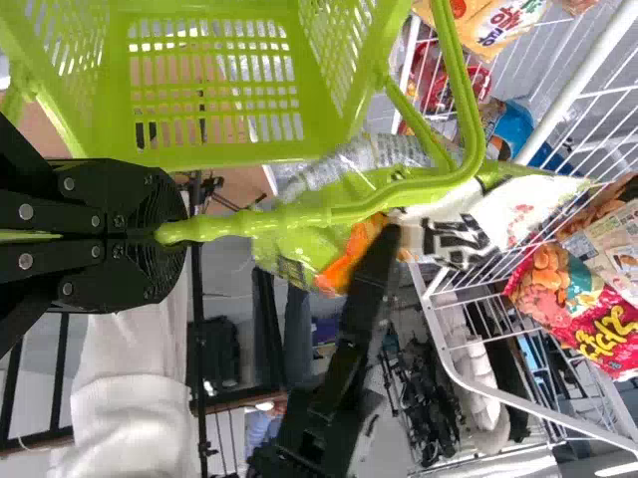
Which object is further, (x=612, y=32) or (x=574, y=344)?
(x=574, y=344)

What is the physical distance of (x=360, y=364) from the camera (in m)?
0.253

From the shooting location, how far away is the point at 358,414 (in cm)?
26.5

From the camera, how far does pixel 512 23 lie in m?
0.467

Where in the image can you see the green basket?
(209, 155)

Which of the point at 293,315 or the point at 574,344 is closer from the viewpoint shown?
the point at 574,344

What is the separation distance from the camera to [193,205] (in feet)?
4.260

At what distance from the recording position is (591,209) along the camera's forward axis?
1.562ft

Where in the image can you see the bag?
[464, 223]

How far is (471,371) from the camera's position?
8.543ft

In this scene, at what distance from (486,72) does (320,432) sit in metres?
0.602

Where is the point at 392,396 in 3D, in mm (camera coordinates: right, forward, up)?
(638, 3364, -1397)

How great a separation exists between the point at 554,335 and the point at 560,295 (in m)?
0.090

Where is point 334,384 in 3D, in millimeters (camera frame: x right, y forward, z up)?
(10, 248, -95)

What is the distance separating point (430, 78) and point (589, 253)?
0.361 metres

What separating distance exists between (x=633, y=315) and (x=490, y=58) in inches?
16.15

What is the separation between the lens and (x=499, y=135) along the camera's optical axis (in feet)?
2.055

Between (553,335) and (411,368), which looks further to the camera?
(411,368)

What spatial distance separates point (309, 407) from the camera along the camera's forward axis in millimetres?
253
